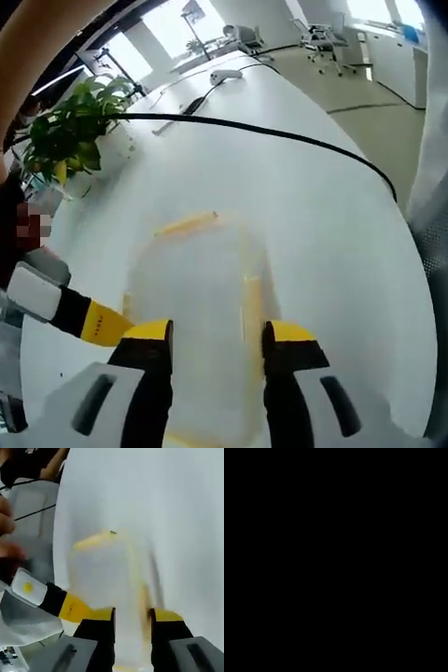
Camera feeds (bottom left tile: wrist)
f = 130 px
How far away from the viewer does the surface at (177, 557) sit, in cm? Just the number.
16.4

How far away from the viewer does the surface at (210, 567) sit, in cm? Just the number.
13.7

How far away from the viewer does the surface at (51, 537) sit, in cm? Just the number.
36.0

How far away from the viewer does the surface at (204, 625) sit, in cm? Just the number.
13.5

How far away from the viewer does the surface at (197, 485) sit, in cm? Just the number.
14.3

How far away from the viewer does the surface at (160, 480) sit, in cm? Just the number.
17.7

